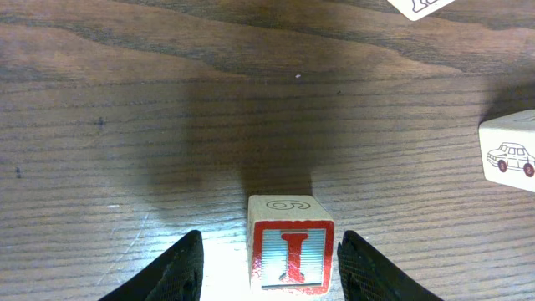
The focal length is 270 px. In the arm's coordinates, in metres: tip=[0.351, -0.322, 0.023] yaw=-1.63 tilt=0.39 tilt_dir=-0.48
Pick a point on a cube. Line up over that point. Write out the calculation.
Cube: pixel (506, 132)
Where the gripper would land: (266, 246)
Offset right in the picture ≈ 0.108 m
Offset up in the picture ≈ 0.039 m
Picture right, in the arm's axes = (cos(yaw), sin(yaw)) = (cos(-1.63), sin(-1.63)) = (-0.059, -0.998)
Picture up, in the arm's axes = (-sin(yaw), cos(yaw)) = (0.998, -0.059)
Move = offset right × picture right + offset up × picture up = 0.108 × (-0.059, -0.998) + 0.039 × (0.998, -0.059) = (0.033, -0.110) m
Goal = tip + move = (0.351, -0.322) + (0.033, -0.110) = (0.384, -0.432) m
Length of the move = √(0.033² + (-0.110)²) = 0.115 m
Lined up to begin with (within 0.02 m)? 0.115 ≥ 0.02, so no
